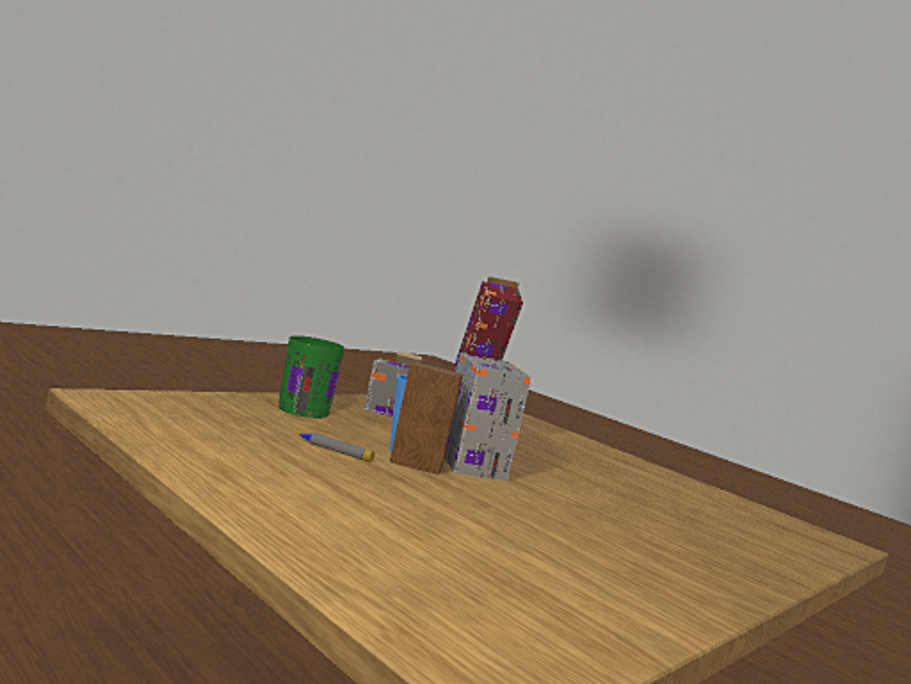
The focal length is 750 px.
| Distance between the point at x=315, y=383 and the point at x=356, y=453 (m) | 0.178 |
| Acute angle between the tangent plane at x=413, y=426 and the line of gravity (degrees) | 0 |
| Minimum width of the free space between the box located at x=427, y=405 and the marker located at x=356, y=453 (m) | 0.022 |
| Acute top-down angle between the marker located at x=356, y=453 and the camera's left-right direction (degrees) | 18 |
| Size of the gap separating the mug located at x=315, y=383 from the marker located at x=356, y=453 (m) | 0.117 |
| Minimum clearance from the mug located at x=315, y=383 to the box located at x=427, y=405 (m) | 0.166 |
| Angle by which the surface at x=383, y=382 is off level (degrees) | 90 |
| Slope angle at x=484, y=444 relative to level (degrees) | 90 |
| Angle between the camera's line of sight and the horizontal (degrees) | 6 |
